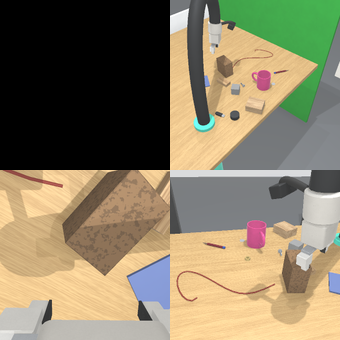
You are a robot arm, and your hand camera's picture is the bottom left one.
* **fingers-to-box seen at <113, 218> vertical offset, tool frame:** up by 0.060 m
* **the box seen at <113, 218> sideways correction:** right by 0.017 m
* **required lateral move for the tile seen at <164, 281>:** right
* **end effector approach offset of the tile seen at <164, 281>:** 0.138 m
